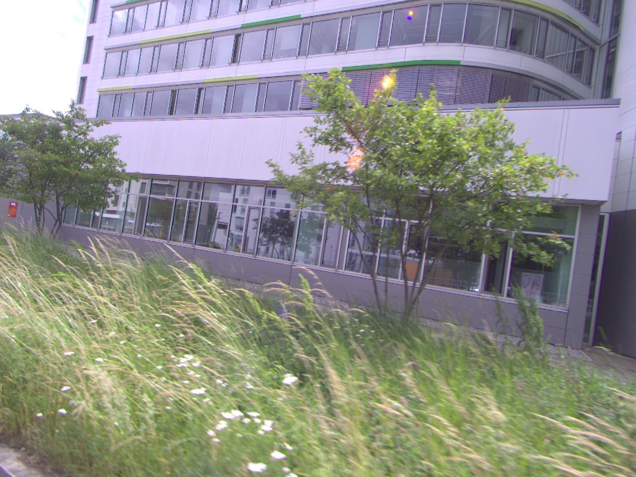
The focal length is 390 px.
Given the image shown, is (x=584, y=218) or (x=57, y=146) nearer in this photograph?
(x=57, y=146)

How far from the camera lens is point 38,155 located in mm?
8208

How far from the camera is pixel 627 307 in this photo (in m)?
10.6

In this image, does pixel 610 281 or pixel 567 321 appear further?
pixel 610 281

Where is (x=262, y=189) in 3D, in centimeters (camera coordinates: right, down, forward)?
(-234, -199, 1660)

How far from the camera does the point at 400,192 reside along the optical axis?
5491 millimetres

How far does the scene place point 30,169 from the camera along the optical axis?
892cm

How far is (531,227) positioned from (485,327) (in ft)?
21.5

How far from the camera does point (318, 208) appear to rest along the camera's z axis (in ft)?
17.2

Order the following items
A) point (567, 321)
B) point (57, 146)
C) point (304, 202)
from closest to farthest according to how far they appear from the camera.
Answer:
1. point (304, 202)
2. point (57, 146)
3. point (567, 321)

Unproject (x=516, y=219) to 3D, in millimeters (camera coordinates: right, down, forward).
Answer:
(2646, -241, 5371)

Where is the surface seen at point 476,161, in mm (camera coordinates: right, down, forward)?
(1713, -807, 4365)

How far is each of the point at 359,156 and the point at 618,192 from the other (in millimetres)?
9854

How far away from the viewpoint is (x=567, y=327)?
10.2 m

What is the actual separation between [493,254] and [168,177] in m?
14.0

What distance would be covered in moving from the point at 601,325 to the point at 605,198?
3831 millimetres

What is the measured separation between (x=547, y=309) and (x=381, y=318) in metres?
7.54

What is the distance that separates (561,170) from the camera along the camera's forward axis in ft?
14.9

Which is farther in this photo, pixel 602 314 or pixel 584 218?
pixel 602 314

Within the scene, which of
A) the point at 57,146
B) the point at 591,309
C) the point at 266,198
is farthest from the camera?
the point at 266,198

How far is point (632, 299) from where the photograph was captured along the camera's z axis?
34.4ft

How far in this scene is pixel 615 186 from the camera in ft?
38.2

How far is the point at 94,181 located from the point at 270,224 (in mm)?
8590
